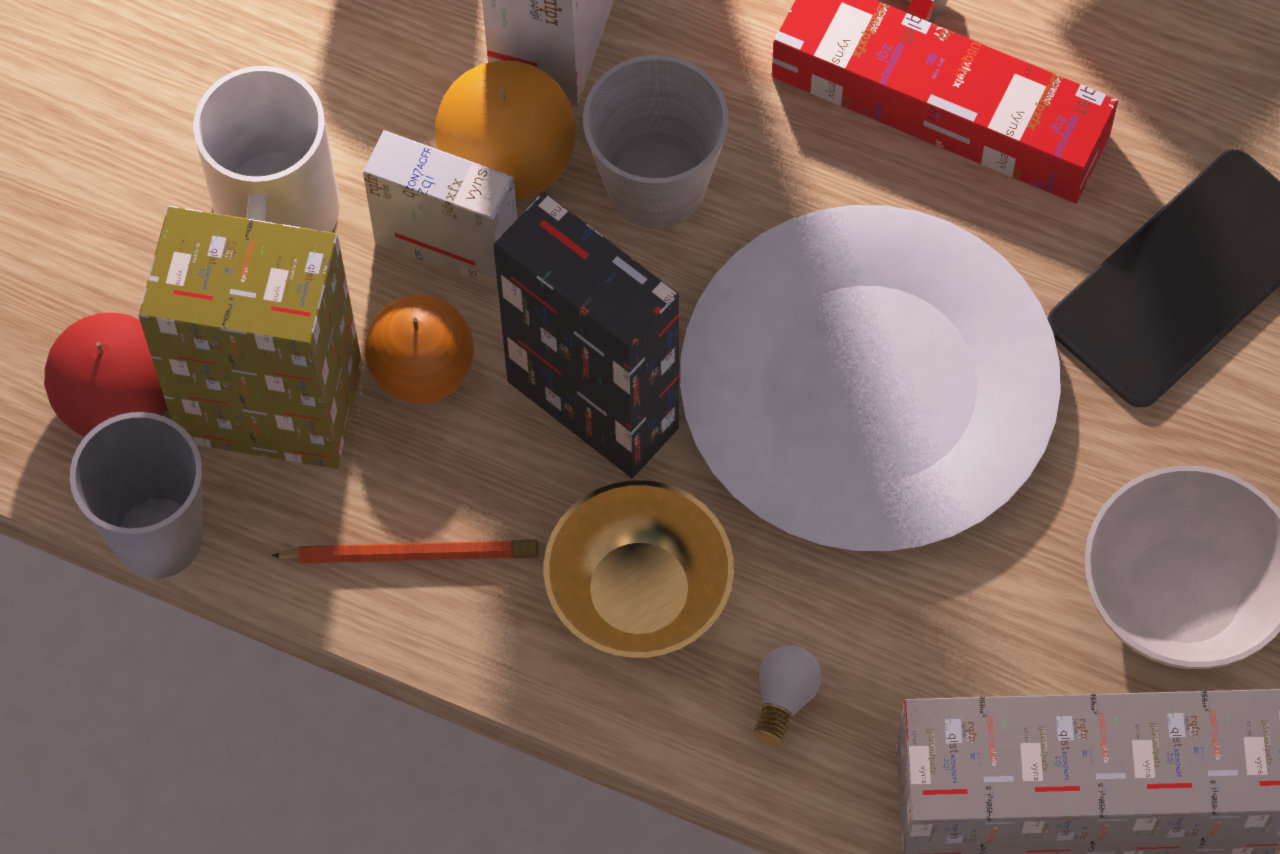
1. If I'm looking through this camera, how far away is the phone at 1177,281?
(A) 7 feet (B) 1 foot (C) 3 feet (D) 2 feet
(A)
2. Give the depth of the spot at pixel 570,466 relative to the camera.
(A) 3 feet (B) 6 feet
(B)
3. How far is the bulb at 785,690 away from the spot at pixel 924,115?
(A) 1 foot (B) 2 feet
(A)
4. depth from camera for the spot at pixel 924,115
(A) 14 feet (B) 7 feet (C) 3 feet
(B)
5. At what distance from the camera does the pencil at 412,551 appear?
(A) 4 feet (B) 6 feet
(B)
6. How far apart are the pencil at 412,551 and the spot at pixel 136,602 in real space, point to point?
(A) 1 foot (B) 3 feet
(B)
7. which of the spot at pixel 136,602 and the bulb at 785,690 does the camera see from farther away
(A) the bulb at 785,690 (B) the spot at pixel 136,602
(B)
